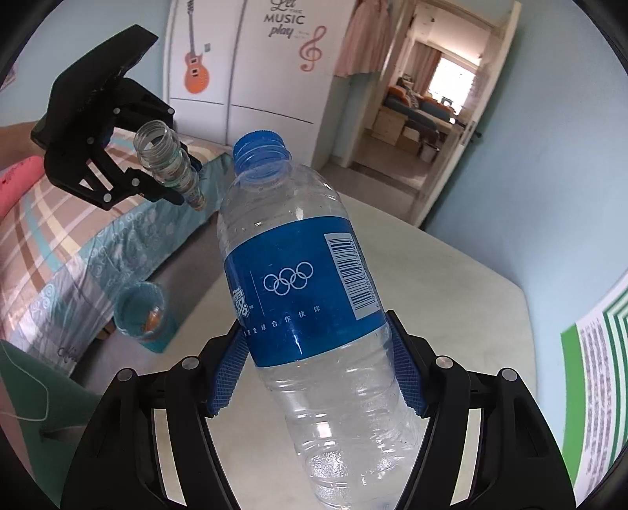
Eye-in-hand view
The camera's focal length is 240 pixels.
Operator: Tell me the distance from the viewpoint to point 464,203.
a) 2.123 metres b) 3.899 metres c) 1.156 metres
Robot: c
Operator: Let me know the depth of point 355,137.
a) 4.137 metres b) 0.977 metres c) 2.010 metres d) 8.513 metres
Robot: c
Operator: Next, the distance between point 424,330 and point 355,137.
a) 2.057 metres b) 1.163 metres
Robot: a
